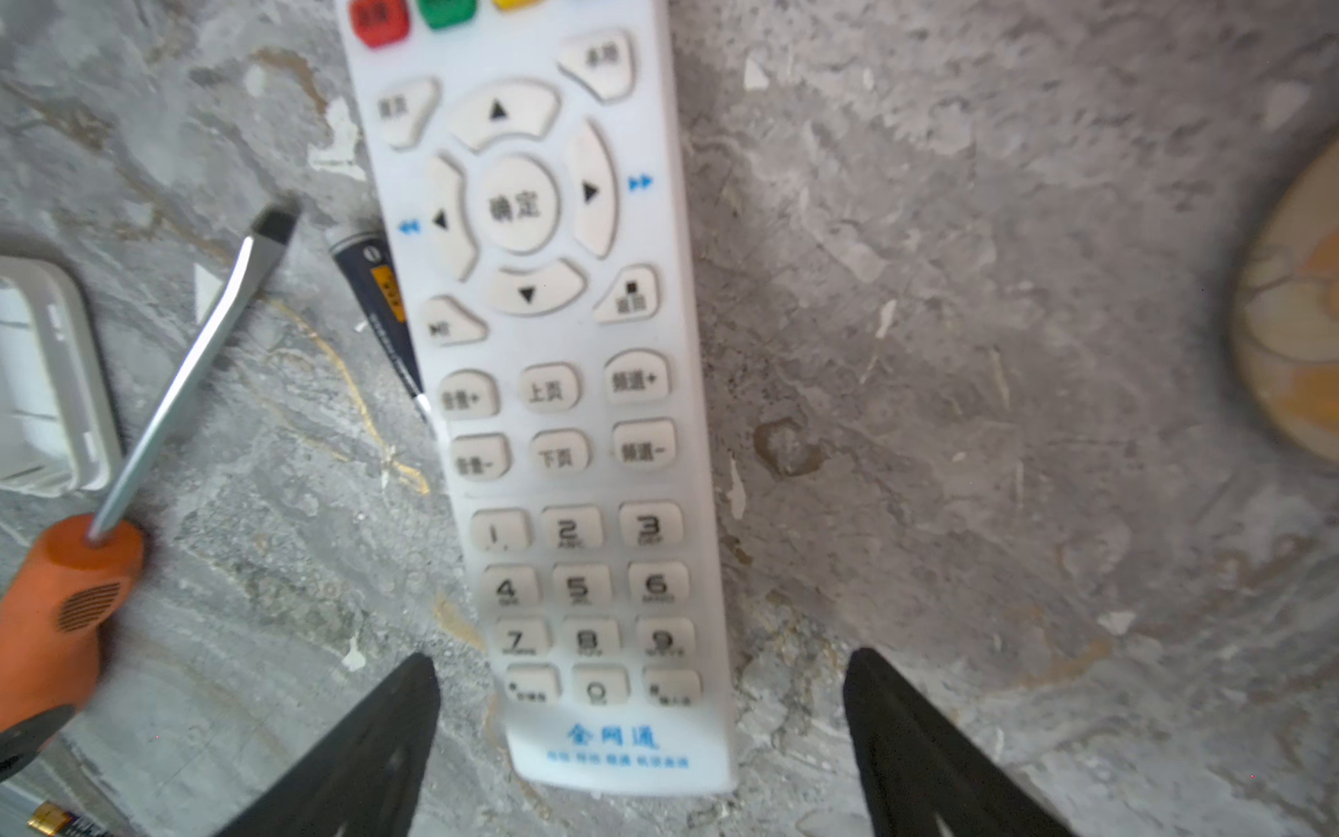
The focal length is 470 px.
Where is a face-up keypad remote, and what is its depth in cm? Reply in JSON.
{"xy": [572, 405], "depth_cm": 7.6}
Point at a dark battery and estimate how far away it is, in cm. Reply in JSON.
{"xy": [377, 290], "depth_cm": 9.0}
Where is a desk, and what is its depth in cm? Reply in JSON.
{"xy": [942, 363], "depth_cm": 8.6}
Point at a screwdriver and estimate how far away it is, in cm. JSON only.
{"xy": [182, 377], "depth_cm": 11.1}
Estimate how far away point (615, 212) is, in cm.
6.8
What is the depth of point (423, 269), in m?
0.08
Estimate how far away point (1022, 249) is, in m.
0.08
